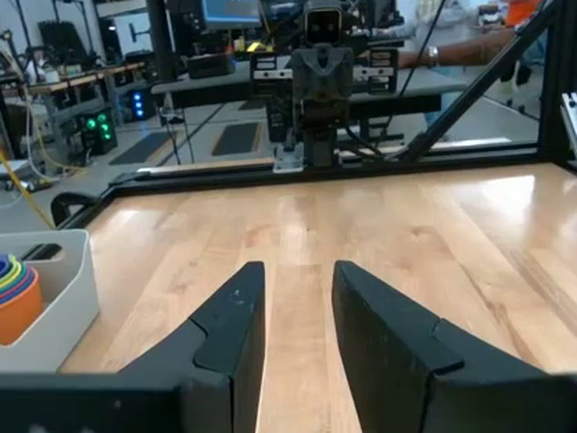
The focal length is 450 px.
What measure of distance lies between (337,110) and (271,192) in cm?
16.8

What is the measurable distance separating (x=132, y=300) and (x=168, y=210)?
0.261 meters

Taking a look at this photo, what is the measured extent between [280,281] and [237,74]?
784mm

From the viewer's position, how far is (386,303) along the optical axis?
8.4 centimetres

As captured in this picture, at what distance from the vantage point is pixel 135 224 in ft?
2.177

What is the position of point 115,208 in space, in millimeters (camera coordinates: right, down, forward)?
(-288, -13, 730)

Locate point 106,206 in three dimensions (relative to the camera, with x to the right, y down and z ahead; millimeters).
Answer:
(-309, -18, 740)

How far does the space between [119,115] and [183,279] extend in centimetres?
504.7

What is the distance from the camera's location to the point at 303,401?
0.319m

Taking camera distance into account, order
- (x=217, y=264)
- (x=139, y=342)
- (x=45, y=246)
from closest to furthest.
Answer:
(x=139, y=342) < (x=45, y=246) < (x=217, y=264)

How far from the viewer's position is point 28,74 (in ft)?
12.871

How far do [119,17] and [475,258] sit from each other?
4955mm

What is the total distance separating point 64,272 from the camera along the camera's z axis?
0.433m

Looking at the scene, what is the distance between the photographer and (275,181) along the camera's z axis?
76.0cm

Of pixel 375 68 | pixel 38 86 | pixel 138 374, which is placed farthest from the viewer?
pixel 38 86

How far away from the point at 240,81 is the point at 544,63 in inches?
25.82

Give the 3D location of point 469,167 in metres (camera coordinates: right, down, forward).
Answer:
(0.291, -0.080, 0.746)

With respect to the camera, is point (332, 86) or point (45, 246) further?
point (332, 86)

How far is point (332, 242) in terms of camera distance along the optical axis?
21.56 inches

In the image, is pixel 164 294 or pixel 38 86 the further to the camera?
pixel 38 86

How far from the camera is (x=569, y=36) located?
0.655m

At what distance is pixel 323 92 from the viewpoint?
53.6 cm

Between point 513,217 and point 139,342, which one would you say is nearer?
point 139,342
